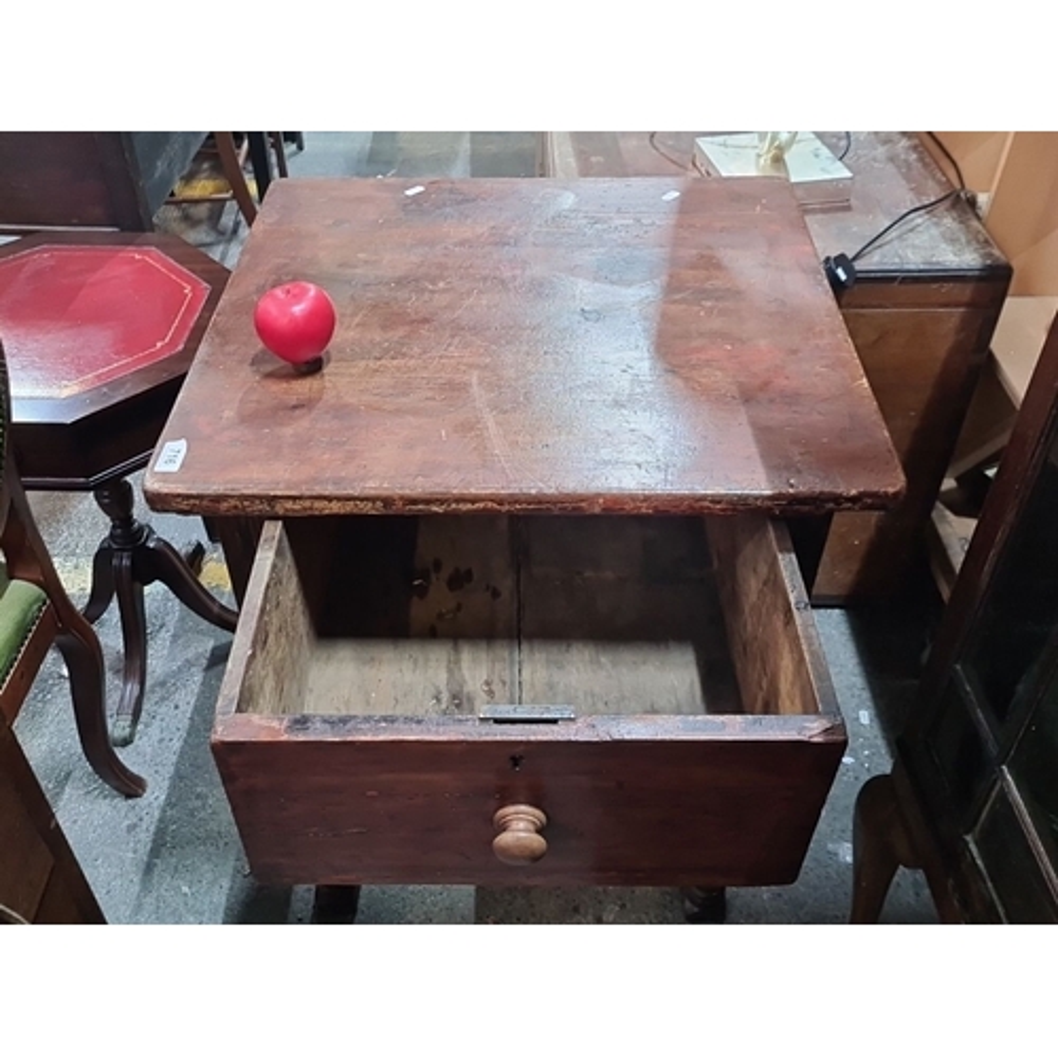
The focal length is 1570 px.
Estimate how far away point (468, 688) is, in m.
1.408
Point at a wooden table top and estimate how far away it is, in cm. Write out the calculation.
Location: (532, 358)
Edges: (195, 365), (849, 352)
Size in the image = sqrt((849 - 195)^2 + (365 - 352)^2) = 654 px
Actual size: about 53.4 cm
Depth = focal length * actual size / size in the image = 1570 * 53.4 / 654 = 128.2 cm
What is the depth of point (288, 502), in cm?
117.4
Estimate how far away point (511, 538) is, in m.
1.545
